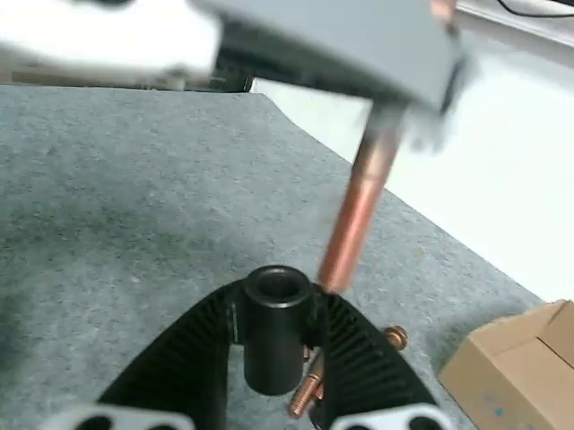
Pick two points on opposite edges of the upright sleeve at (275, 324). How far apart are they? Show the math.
Real span: about 4.0 cm
Edge pixels: (275, 265), (275, 395)
Apparent span = 395 - 265 = 130 px
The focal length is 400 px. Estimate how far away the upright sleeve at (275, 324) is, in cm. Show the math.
Depth = focal length * real span / apparent span = 400 * 4.0 / 130 = 12.3 cm
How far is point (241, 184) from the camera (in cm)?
47.0
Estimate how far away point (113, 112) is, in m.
0.53
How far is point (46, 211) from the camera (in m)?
0.34
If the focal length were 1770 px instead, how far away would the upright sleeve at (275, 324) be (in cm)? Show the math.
Depth = focal length * real span / apparent span = 1770 * 4.0 / 130 = 54.5 cm
